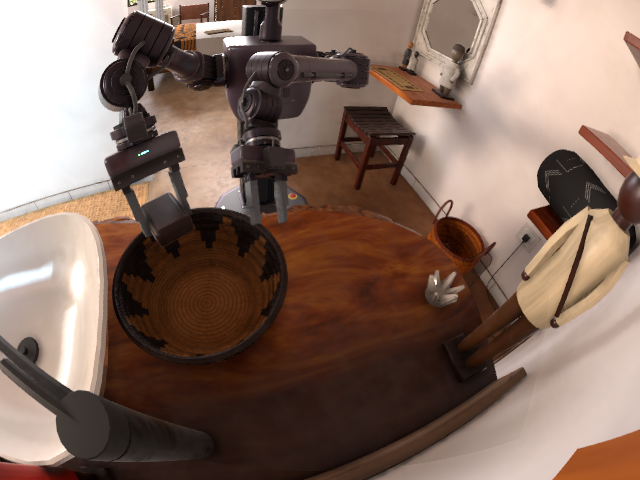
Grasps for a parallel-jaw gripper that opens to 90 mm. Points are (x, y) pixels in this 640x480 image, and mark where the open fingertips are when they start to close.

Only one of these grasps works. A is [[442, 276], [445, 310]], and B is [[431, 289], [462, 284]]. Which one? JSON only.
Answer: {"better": "A", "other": "finger_hits_object"}

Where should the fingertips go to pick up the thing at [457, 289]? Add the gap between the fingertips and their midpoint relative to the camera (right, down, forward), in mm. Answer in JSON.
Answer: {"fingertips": [[426, 277], [452, 307]], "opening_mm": 90, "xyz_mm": [260, 114, 596]}

